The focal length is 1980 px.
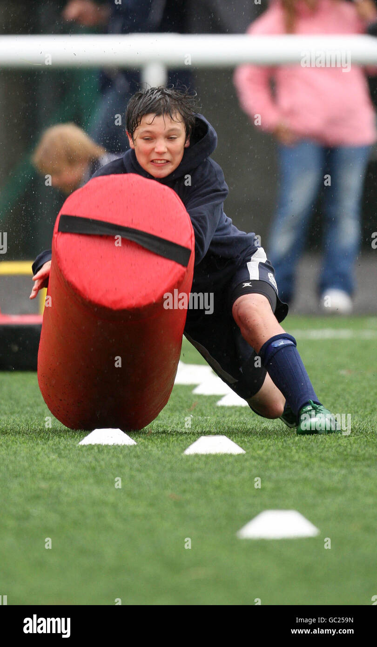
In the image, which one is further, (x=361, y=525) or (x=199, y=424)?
(x=199, y=424)

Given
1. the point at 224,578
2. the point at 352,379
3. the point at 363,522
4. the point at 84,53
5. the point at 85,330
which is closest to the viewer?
the point at 224,578

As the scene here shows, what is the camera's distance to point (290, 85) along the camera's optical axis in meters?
13.4

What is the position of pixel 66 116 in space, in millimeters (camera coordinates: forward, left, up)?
(13328, 818, 1391)

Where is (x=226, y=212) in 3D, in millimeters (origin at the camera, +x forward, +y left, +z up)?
(15852, -303, 888)

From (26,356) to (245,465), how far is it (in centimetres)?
444

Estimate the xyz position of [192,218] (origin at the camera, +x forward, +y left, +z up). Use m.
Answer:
(4.97, -0.01, 0.26)

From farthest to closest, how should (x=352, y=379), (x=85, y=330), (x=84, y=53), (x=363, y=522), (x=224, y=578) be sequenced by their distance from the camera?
(x=84, y=53), (x=352, y=379), (x=85, y=330), (x=363, y=522), (x=224, y=578)

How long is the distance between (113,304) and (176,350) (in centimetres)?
50

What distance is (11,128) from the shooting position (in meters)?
16.1

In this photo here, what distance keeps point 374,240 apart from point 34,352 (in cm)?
777

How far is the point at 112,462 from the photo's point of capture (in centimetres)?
414

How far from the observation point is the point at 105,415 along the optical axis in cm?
502

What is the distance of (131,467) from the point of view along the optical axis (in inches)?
159

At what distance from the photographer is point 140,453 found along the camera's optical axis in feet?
14.3

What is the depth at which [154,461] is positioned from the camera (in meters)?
4.15

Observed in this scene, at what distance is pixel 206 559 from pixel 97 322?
1738 mm

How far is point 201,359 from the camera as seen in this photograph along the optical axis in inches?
380

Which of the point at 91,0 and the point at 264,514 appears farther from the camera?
the point at 91,0

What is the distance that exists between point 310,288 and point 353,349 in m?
5.31

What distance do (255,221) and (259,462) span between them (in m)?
12.3

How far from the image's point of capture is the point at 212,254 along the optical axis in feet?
17.8

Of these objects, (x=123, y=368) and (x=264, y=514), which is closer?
(x=264, y=514)
